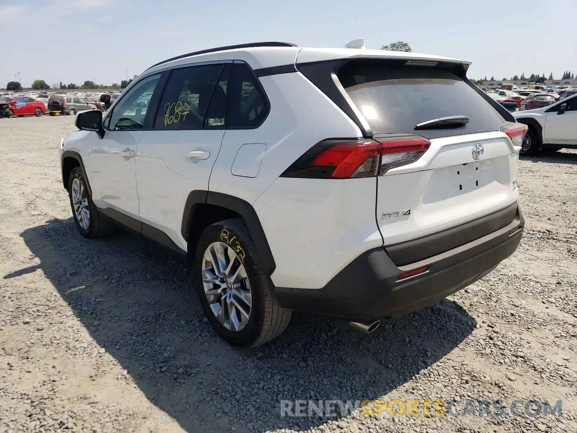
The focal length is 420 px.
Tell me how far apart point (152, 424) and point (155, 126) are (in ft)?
7.22

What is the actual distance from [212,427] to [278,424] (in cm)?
34

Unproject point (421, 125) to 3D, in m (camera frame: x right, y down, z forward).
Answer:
(0.71, -0.48, 2.26)

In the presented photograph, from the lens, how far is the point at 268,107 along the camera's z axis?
2463 mm

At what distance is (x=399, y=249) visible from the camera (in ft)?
7.02

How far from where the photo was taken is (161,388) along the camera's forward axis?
2.52m

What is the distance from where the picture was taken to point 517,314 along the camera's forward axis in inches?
128

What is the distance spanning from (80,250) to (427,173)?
3937 mm

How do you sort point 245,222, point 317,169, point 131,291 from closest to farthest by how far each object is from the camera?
1. point 317,169
2. point 245,222
3. point 131,291

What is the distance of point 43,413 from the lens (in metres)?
2.33

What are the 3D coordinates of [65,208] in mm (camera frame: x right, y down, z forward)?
(-3345, -116, 6371)

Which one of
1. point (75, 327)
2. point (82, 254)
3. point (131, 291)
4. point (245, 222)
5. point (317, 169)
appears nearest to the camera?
point (317, 169)

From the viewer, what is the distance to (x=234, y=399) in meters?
2.41

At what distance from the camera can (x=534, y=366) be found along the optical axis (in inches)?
104

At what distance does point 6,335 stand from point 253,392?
194 centimetres

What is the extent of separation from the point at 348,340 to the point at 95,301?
2.11 m

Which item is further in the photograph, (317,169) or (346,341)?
(346,341)

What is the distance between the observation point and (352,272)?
211 centimetres

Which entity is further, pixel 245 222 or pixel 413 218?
pixel 245 222

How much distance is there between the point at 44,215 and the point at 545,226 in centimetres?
663

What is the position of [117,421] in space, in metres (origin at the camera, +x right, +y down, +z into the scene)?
(-0.91, 1.09, 2.26)

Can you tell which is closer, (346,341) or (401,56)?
(401,56)

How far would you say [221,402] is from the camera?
7.86ft
